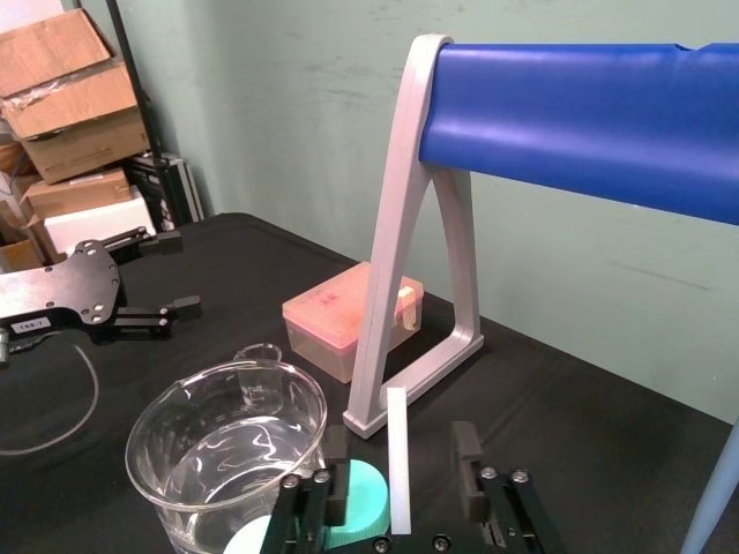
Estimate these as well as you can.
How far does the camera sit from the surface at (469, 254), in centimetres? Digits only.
37.3
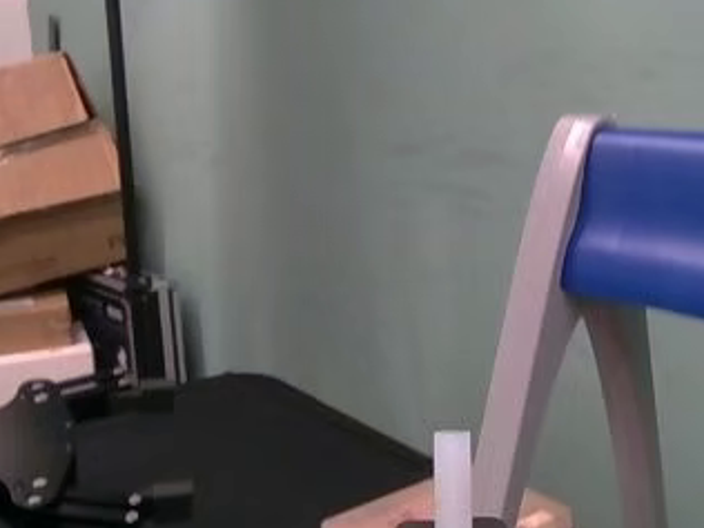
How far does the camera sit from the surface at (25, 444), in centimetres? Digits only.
41.6
